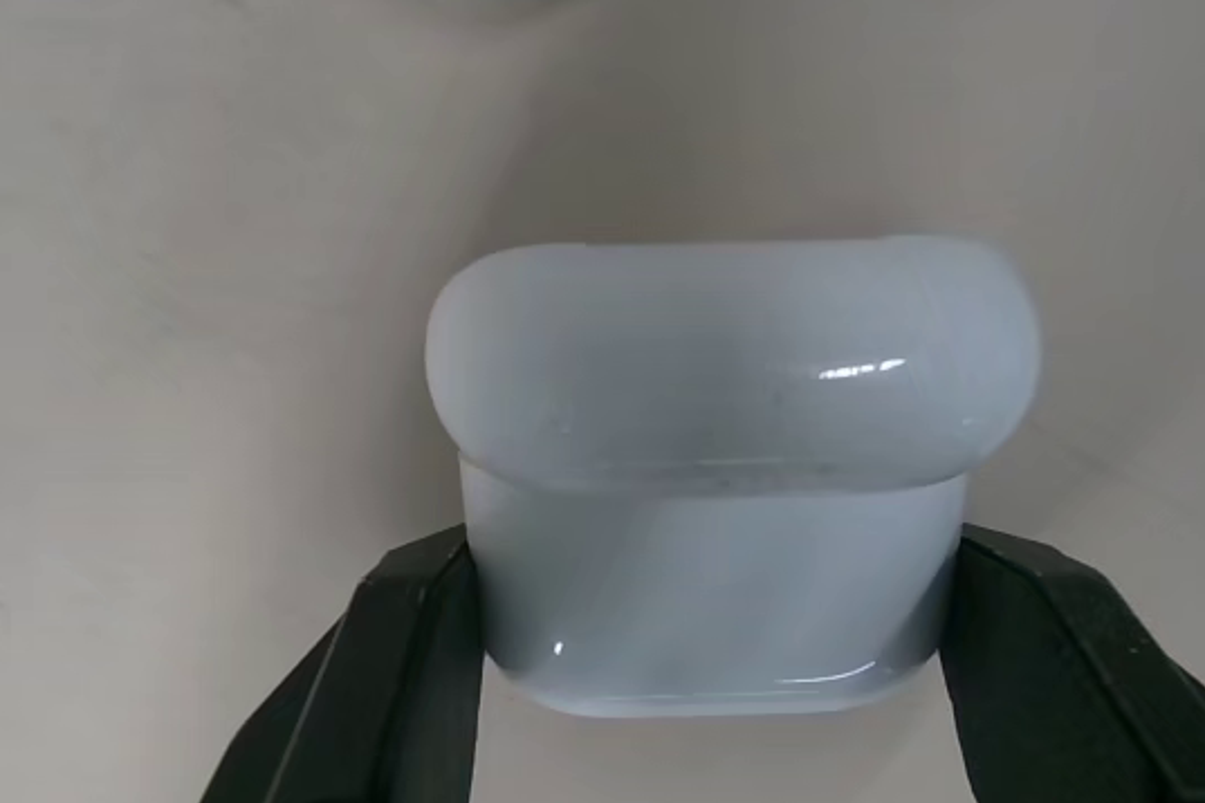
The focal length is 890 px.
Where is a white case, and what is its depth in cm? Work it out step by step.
Position in the image: (721, 472)
Opposite edges: (464, 485), (971, 472)
Span in pixels = √((971 − 464)² + (485 − 472)²) = 507 px
Real span ≈ 4.6 cm
Distance from the camera = focal length × real span ÷ span in pixels = 890 × 4.6 ÷ 507 = 8.1 cm
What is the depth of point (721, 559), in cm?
8.1
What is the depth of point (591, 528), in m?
0.079
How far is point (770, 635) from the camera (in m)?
0.086
